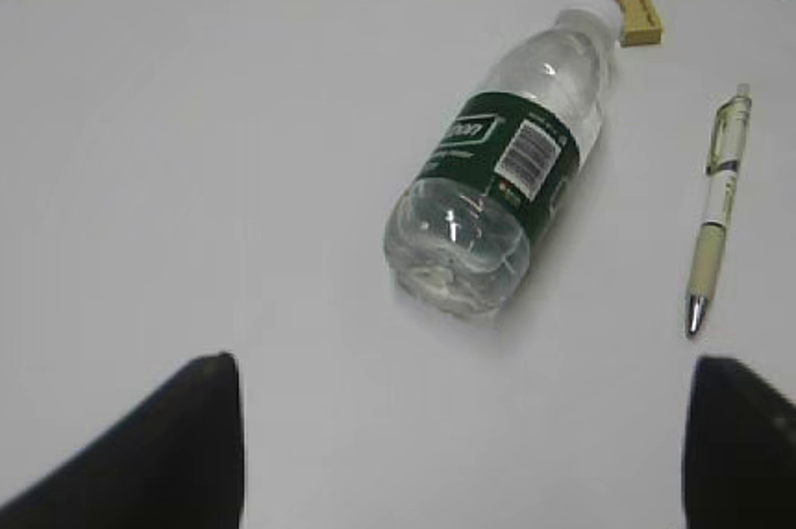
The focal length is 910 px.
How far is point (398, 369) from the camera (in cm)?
36.5
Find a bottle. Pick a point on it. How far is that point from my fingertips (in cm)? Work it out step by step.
Where the fingertips would meet: pixel (461, 446), depth ≈ 12.0 cm
Bottle: pixel (467, 224), depth ≈ 34.9 cm
Forward = object depth - fingertip depth = 34.9 - 12.0 = 22.9 cm
Right of the fingertips ≈ 0.7 cm
Down from the fingertips ≈ -1.7 cm
Total distance = sqrt(forward^2 + right^2 + down^2) = sqrt(22.9^2 + 0.7^2 + (-1.7)^2) = 23.0 cm
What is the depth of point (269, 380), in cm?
36.1
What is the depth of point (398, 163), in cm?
42.8
